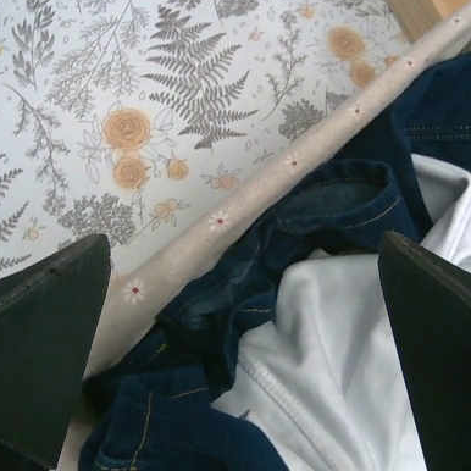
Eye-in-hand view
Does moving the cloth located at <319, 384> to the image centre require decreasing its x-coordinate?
yes
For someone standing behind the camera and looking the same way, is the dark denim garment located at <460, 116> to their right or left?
right
